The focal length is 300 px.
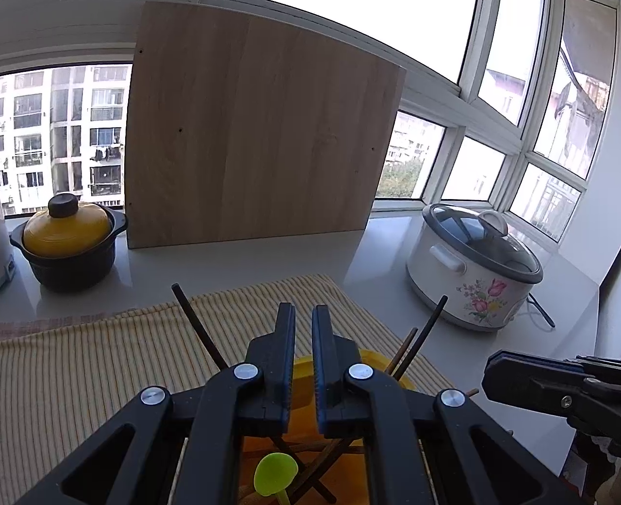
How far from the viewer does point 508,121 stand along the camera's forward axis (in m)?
1.06

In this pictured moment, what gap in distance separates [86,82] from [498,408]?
33.55 inches

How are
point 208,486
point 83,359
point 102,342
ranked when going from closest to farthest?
1. point 208,486
2. point 83,359
3. point 102,342

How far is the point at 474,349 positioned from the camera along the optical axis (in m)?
0.45

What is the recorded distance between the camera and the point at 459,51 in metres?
0.76

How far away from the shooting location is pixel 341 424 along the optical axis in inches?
2.62

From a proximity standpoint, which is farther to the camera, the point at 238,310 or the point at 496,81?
the point at 496,81

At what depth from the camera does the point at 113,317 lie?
0.32 metres

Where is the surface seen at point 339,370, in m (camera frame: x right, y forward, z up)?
(0.009, 0.083, -0.035)

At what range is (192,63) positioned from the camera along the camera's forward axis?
0.36 meters

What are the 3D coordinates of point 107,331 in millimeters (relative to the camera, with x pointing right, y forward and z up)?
(-251, 302, -102)

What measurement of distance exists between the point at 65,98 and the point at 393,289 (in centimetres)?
70.7

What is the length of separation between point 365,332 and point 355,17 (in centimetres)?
67.9

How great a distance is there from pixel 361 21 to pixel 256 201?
510mm

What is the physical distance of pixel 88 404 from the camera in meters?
0.22

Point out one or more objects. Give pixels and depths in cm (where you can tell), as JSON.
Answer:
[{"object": "wooden board", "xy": [261, 134], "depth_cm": 48.5}, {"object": "striped yellow cloth", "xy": [57, 392]}, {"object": "green spoon", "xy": [276, 467]}, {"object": "floral cooker", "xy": [475, 265], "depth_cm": 41.9}, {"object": "yellow-lidded black pot", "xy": [67, 241], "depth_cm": 29.7}]

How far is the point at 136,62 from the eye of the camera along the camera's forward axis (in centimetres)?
31.3

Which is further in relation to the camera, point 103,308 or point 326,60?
point 326,60
